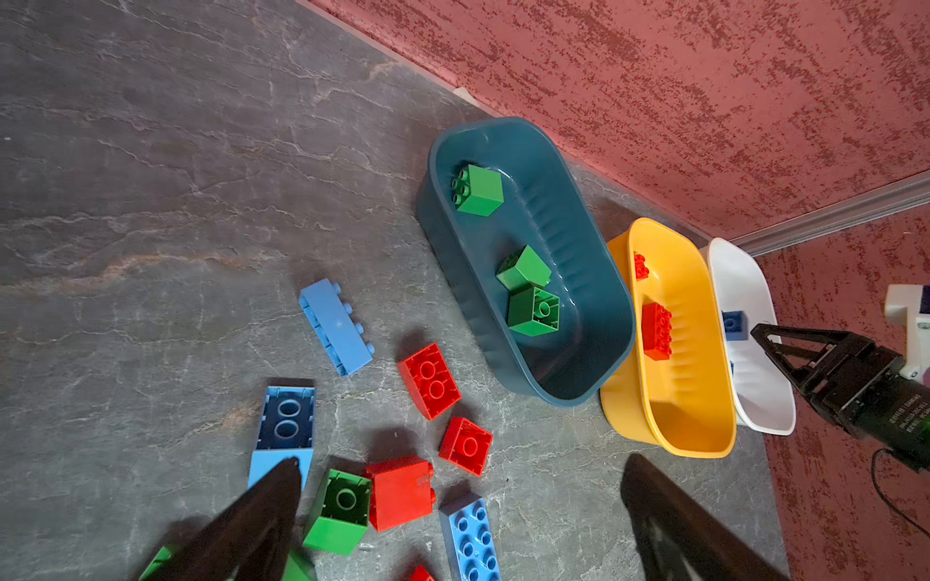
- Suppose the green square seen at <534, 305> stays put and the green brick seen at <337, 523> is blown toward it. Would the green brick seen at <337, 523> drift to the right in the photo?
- Yes.
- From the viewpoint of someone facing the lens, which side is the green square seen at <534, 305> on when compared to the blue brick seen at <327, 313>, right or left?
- Left.
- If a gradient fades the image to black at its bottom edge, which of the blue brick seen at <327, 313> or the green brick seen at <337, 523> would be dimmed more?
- The green brick.
